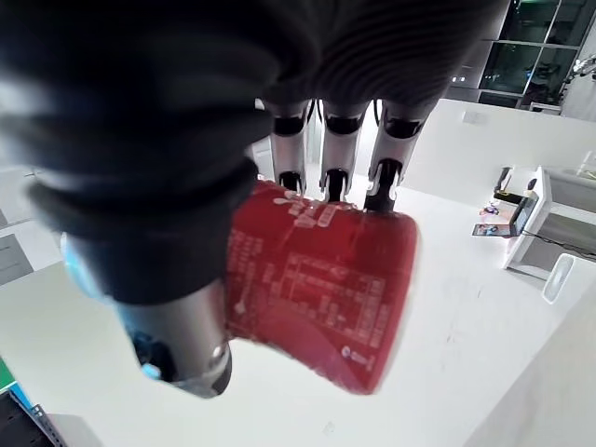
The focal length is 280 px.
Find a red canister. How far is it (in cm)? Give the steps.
Position in the image: (321, 298)
Endpoints: (296, 359), (334, 202)
Apparent span = sqrt((334 - 296)**2 + (359 - 202)**2) = 162 px
True span ~ 5.7 cm
Depth = focal length * true span / apparent span = 280 * 5.7 / 162 = 9.9 cm
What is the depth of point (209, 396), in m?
0.097
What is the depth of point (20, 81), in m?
0.041
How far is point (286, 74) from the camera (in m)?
0.062
